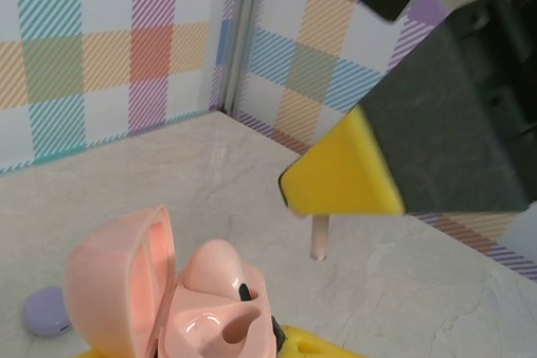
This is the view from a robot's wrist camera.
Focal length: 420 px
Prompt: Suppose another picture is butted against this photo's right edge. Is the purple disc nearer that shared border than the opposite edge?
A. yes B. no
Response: B. no

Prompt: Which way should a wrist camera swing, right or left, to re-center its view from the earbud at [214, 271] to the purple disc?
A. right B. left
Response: B. left

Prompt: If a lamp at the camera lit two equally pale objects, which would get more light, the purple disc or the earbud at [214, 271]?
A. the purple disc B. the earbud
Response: B. the earbud

